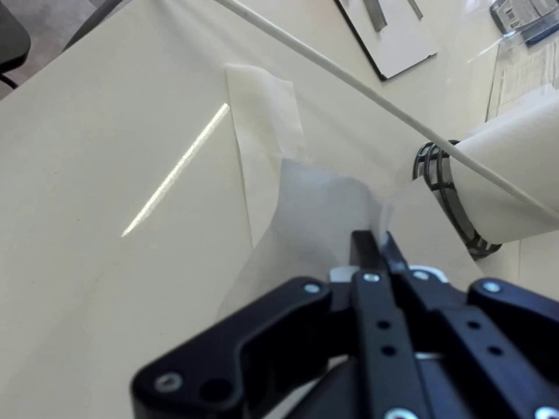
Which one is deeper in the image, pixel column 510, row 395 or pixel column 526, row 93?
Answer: pixel column 526, row 93
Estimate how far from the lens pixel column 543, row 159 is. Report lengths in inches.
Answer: 16.1 inches
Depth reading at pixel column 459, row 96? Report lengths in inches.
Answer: 27.1 inches
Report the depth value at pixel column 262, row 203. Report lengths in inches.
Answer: 14.5 inches
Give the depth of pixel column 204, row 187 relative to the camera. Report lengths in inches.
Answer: 13.3 inches
